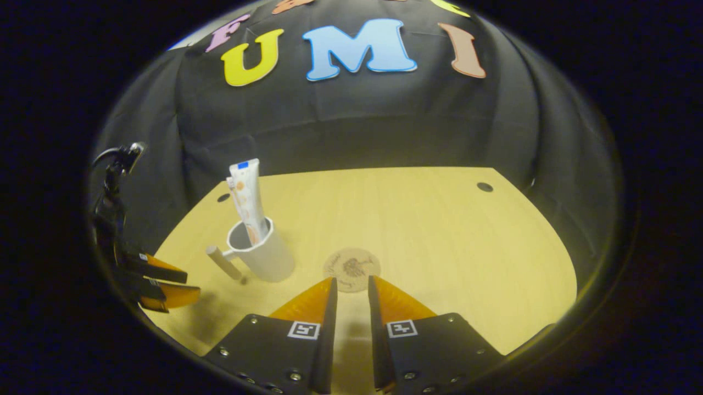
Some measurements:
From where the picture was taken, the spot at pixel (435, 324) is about 0.062 m away.
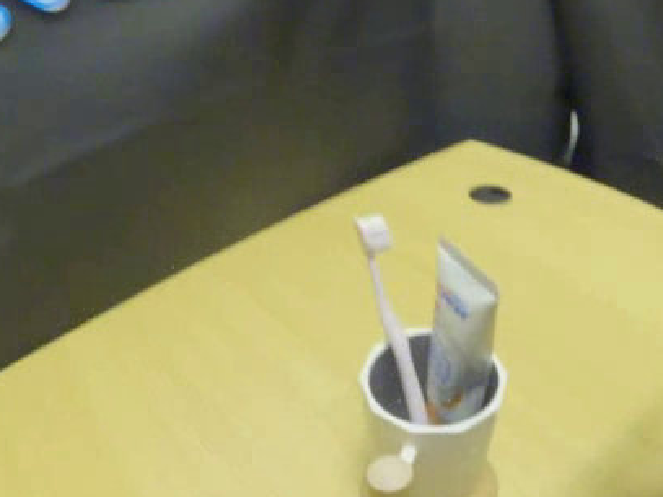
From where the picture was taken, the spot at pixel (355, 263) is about 0.551 m away.
